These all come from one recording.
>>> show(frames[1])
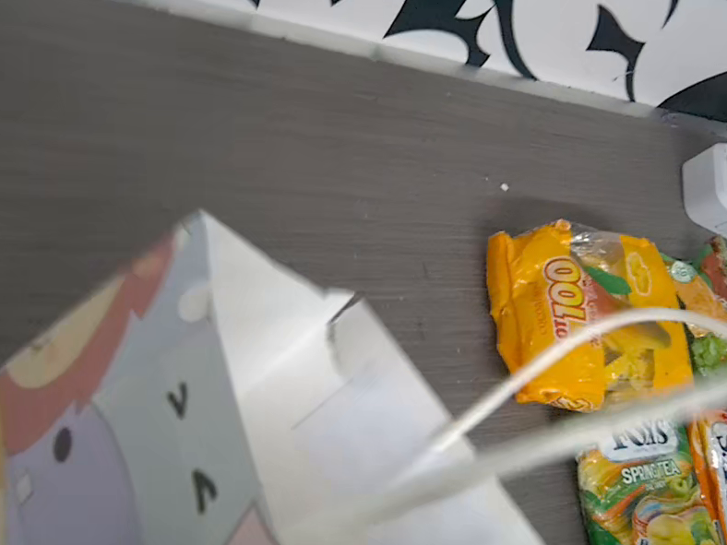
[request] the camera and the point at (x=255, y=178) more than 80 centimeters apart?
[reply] No.
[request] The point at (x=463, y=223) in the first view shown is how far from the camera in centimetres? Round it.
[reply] 54
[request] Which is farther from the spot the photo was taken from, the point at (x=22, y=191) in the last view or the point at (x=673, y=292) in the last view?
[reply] point at (x=673, y=292) in the last view
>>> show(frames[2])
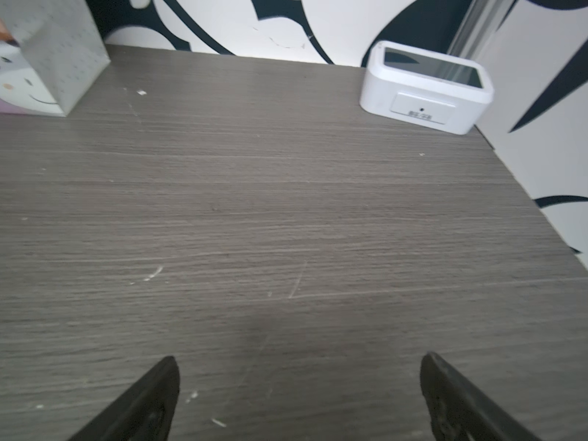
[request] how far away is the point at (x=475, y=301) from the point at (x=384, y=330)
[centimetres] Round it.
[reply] 7
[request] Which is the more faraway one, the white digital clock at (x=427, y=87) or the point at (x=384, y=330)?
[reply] white digital clock at (x=427, y=87)
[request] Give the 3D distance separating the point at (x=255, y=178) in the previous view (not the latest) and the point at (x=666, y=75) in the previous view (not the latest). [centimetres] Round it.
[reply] 52
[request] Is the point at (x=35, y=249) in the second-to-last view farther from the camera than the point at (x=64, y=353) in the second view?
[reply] Yes.
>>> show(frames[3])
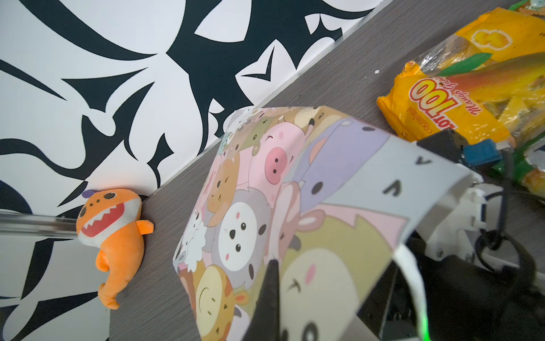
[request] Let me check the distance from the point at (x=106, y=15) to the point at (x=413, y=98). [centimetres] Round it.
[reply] 42
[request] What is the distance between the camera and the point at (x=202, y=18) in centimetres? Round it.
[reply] 30
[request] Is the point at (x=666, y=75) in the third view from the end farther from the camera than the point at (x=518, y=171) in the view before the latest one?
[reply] Yes.
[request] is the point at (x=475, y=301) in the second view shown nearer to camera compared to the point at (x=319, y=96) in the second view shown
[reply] Yes.
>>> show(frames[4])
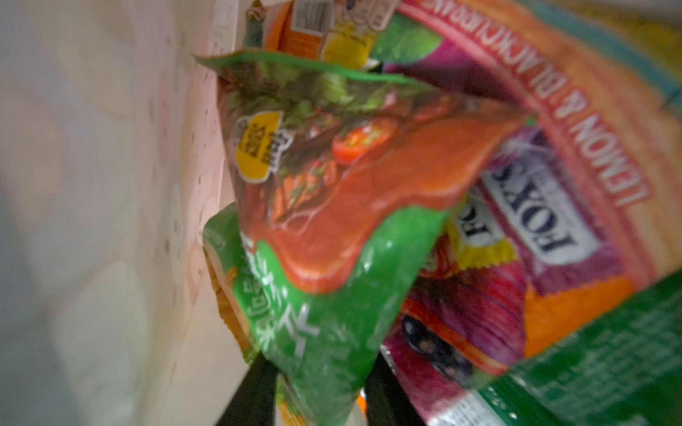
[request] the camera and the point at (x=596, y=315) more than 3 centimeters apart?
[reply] Yes.
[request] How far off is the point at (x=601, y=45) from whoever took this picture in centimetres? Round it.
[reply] 5
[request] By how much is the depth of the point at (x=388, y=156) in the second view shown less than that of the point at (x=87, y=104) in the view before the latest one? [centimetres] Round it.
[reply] 7
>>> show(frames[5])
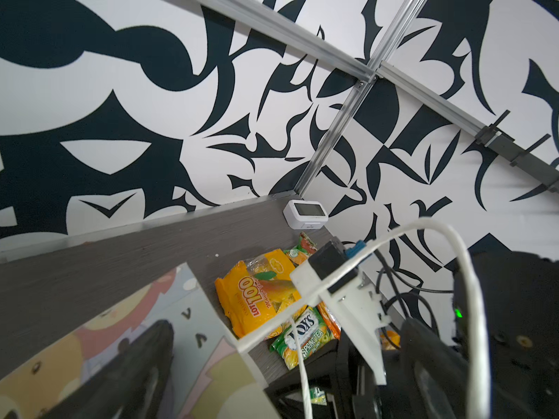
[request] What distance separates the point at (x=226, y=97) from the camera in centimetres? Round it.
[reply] 45
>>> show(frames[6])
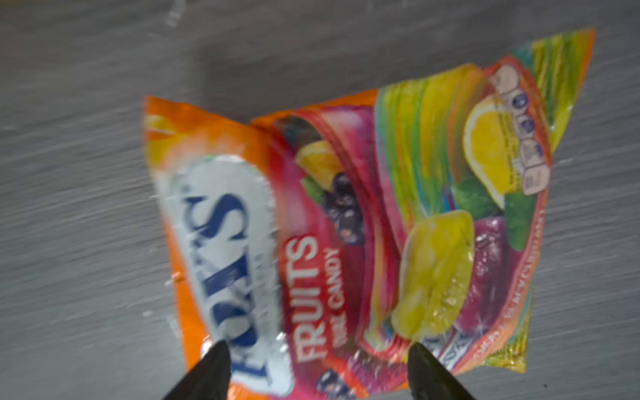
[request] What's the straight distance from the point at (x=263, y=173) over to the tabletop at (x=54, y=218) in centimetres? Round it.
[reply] 12
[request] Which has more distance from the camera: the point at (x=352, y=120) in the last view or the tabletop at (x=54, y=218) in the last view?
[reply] tabletop at (x=54, y=218) in the last view
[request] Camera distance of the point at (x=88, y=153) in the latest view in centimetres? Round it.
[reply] 11
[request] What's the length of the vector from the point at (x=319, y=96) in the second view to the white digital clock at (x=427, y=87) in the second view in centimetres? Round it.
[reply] 12
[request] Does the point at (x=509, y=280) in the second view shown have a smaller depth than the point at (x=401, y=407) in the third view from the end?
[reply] No.
